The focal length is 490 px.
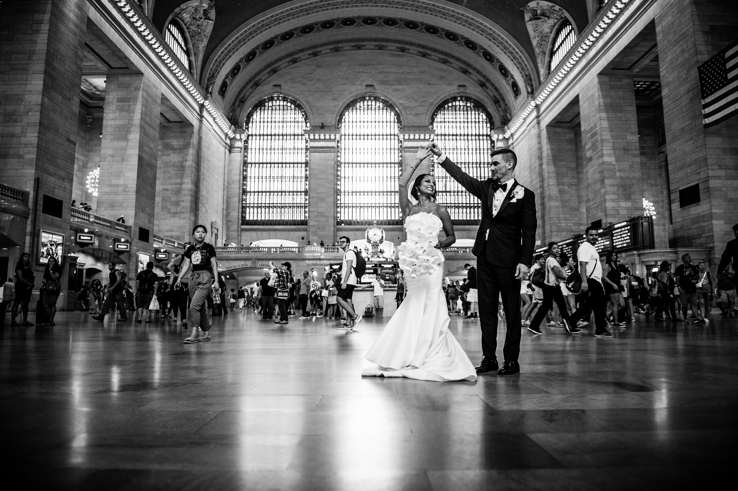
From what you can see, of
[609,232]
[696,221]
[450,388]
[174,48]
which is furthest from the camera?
[174,48]

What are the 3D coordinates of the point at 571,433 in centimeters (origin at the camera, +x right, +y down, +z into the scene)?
(76, 71, 186)

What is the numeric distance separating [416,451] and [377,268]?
15520 mm

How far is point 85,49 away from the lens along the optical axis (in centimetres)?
1861

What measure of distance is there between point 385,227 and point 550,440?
32.9 meters

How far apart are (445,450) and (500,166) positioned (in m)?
2.61

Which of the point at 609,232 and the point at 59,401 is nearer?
the point at 59,401

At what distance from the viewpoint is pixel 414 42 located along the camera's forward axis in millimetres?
33031

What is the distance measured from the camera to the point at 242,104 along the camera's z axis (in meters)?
33.9

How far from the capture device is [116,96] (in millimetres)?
20453

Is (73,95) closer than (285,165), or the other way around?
(73,95)

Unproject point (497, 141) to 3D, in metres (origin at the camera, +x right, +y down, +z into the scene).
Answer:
(8.92, -7.20, 34.09)

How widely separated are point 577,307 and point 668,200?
20.1 metres

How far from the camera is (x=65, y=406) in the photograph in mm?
2346

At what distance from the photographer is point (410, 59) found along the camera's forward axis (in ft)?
113

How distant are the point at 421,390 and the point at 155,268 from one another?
2184 cm

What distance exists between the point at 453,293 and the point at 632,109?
34.8 feet

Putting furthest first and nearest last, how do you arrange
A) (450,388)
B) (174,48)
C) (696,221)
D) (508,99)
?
(508,99) > (174,48) > (696,221) > (450,388)

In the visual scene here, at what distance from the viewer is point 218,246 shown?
103 feet

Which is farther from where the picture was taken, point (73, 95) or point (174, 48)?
point (174, 48)

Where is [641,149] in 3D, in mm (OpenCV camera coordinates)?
(15655, -5514, 28281)

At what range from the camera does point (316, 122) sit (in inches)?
1358

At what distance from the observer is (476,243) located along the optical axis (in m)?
3.75
